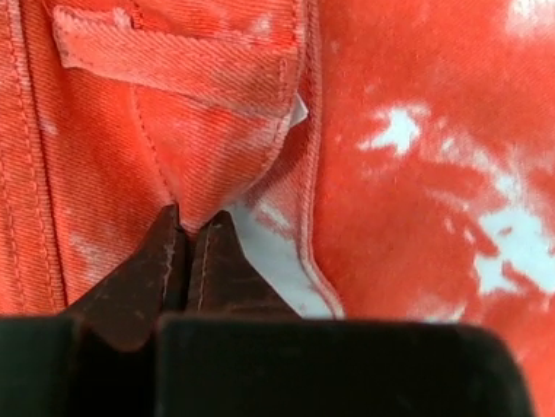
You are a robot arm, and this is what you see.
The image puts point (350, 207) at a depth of 0.156 m.
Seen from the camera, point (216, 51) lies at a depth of 0.124 m.
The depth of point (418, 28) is 0.138 m.
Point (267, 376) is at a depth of 0.033 m.
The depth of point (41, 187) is 0.139 m.
